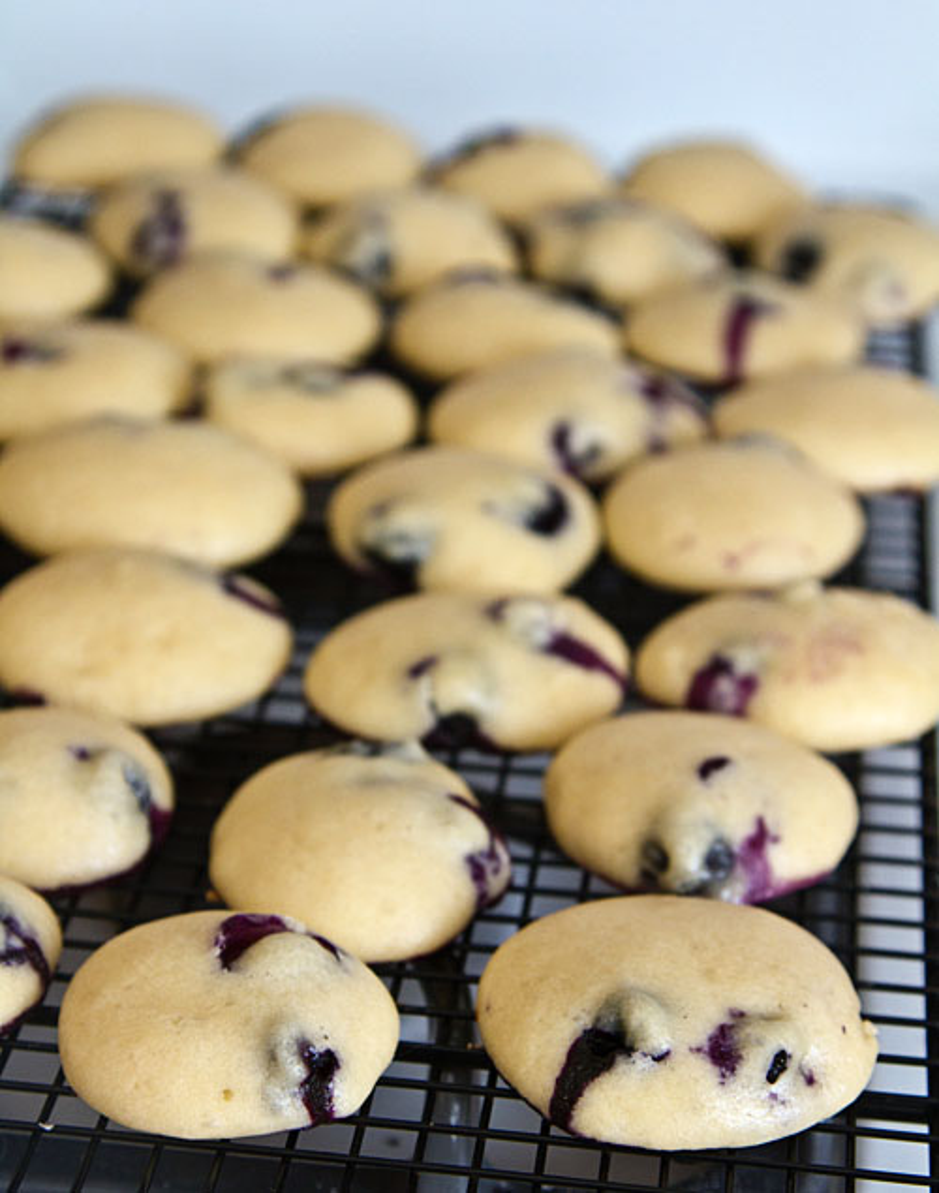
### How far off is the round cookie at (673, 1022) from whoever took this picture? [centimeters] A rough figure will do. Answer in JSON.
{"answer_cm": 43}

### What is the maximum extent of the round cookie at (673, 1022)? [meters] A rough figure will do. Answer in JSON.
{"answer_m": 0.07}

